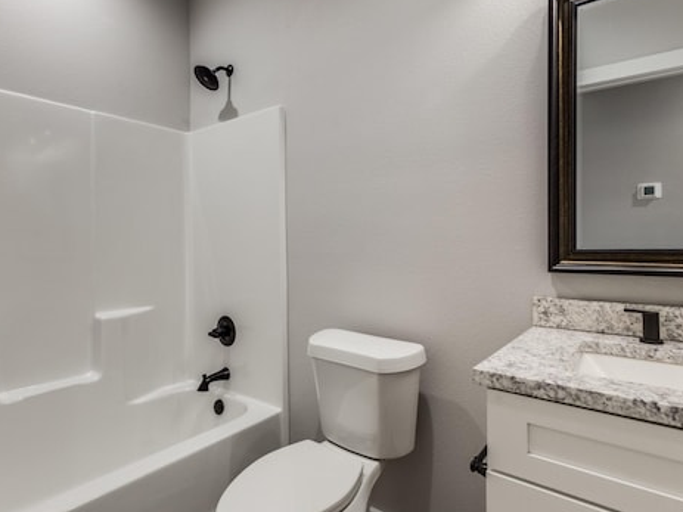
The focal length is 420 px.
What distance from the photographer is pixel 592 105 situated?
1207 mm

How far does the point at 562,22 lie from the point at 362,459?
1.47 meters

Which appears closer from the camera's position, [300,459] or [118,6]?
[300,459]

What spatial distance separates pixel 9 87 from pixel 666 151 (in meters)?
2.33

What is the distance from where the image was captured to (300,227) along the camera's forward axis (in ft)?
6.15

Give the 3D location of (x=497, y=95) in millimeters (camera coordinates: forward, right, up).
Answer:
(1353, 500, 515)

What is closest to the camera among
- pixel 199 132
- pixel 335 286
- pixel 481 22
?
pixel 481 22

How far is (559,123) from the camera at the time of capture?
4.00 feet

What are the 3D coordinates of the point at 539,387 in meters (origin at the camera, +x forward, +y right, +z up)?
(0.81, 0.38, -0.25)

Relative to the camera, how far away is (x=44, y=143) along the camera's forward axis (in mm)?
1751

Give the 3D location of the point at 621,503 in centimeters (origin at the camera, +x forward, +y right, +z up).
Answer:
(75, 49, -43)

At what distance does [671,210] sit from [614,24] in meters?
0.54

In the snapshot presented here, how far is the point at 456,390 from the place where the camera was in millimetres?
1469

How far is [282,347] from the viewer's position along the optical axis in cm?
191

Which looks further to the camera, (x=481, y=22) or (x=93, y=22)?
(x=93, y=22)

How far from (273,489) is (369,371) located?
44cm

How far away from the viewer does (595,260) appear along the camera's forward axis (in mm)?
1195

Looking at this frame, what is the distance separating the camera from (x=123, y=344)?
1980 mm

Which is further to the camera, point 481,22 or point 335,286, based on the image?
point 335,286

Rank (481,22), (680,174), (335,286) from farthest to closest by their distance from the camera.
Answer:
1. (335,286)
2. (481,22)
3. (680,174)

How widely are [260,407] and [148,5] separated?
83.0 inches

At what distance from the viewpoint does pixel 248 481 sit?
1.28m

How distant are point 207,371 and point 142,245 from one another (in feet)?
2.36
